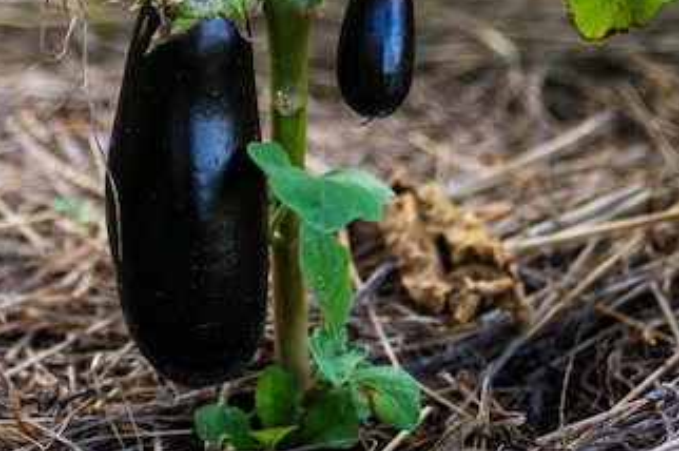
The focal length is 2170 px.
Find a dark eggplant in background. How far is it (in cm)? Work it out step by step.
Position in the image: (190, 199)
Opposite edges: (148, 1), (195, 384)
Apparent size = √((195 − 148)² + (384 − 1)²) = 386 px
True size ≈ 15.6 cm
Depth = focal length × true size ÷ apparent size = 2170 × 15.6 ÷ 386 = 87.7 cm
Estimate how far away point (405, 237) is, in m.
1.099
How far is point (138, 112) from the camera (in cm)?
87.3
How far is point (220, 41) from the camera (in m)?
0.861
